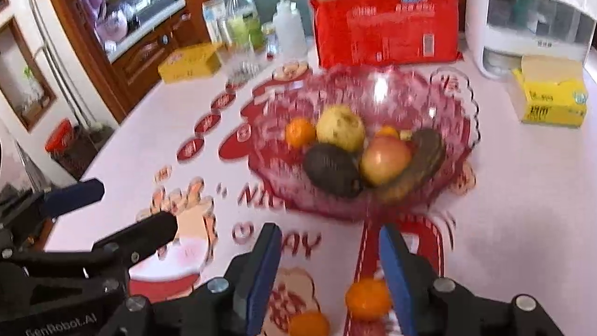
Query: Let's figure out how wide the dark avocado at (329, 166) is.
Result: Roughly 5.1 cm
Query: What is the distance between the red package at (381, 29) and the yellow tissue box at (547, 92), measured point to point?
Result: Roughly 31.5 cm
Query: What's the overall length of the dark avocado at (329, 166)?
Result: Roughly 7.7 cm
